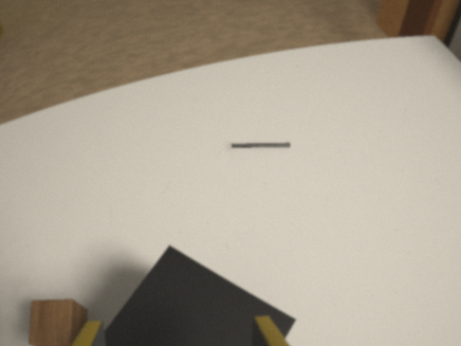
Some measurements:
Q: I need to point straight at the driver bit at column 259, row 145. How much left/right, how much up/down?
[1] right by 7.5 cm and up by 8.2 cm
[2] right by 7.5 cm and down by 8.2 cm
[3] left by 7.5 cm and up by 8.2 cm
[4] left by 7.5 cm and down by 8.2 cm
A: [1]
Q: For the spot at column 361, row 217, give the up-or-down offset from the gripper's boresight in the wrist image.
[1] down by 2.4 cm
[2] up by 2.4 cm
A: [2]
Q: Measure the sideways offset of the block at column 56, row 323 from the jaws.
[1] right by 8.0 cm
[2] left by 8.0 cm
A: [2]
